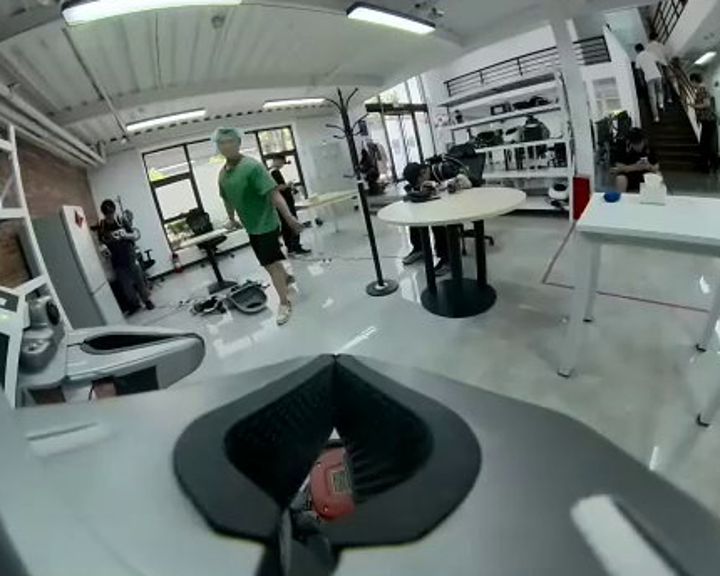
Who's farther from the camera here, the spot at (315, 77) or the spot at (374, 287)?
Answer: spot at (315, 77)
What's the spatial distance between the spot at (374, 287) and the spot at (190, 128) (metres)? Round it. Leave out the unit.
Answer: 4.6
I need the actual distance from the spot at (317, 280) to the spot at (315, 77), not the on-screen one. Measure in metres. Round it. Leave out the unit.
Answer: 3.3
